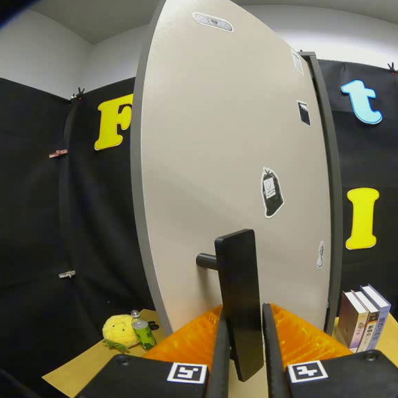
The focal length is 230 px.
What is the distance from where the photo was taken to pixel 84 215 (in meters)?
0.909

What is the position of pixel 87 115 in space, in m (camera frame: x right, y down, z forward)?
(-0.588, -0.478, 0.980)

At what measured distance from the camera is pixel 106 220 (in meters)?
0.880

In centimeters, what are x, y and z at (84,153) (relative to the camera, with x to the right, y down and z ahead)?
(-54.0, -23.7, 94.3)

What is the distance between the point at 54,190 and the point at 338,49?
1545 millimetres

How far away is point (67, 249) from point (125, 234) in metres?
0.350

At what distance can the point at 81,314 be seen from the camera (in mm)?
857

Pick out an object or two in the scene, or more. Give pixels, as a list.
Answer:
- pale cabinet door (228, 158)
- yellow plush toy (119, 332)

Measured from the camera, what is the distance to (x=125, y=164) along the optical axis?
87.7 centimetres

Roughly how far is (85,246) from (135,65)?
1.037m

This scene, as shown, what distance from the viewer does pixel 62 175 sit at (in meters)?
0.945

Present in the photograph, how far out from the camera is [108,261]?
871mm

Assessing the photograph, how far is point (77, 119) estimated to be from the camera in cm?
98.8

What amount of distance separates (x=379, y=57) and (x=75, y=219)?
67.35 inches

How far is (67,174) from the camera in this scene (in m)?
0.938
